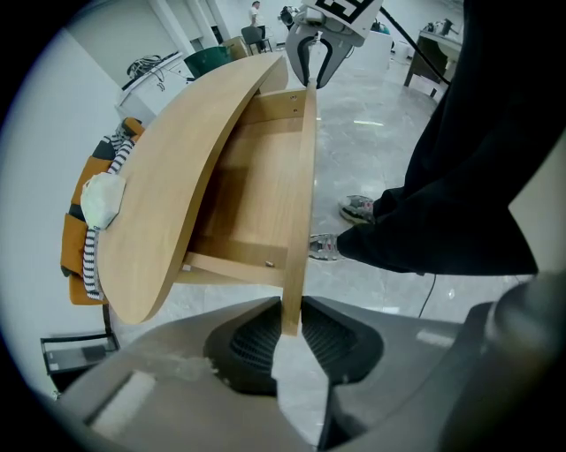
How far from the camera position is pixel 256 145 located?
0.230 meters

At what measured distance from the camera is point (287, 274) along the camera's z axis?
10.6 centimetres

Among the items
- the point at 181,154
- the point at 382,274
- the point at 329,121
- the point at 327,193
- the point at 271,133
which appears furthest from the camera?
the point at 329,121

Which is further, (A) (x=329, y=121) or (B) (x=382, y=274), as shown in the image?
(A) (x=329, y=121)

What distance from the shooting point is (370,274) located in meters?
0.461

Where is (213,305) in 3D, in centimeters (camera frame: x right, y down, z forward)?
(-34.2, 35.2, 52.3)

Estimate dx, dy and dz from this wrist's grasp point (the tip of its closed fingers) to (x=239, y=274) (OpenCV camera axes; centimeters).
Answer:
(-5.6, -1.0, 1.4)

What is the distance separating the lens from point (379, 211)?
0.403 metres

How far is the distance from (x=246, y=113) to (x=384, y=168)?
0.665m

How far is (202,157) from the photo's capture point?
0.134m

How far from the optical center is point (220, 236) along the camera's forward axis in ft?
0.634

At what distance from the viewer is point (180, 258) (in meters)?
0.120

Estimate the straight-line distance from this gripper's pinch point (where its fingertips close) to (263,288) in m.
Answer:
0.456

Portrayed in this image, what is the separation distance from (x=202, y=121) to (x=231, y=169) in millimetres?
100

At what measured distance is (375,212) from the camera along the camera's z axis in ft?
1.392

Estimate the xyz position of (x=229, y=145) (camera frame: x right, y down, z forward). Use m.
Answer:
(-0.128, -0.189, 0.253)

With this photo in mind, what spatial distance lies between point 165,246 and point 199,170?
9.2 cm

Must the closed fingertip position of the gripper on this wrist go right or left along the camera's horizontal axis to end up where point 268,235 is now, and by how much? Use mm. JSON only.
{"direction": "left", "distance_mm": 34}

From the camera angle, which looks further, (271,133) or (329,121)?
(329,121)

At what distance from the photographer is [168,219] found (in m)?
0.121

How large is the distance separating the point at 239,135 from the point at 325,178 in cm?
43.8

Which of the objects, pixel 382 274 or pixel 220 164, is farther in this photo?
pixel 382 274

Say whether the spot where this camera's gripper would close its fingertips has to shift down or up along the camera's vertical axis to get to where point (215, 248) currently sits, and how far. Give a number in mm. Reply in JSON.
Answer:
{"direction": "up", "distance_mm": 25}

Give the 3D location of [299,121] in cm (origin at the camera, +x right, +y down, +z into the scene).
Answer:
(2.4, -22.1, 22.6)

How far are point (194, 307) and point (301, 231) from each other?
74.5 cm

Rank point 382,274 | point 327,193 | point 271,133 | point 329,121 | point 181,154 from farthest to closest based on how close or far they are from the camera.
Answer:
point 329,121 → point 327,193 → point 382,274 → point 271,133 → point 181,154

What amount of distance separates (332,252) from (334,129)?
72.3 cm
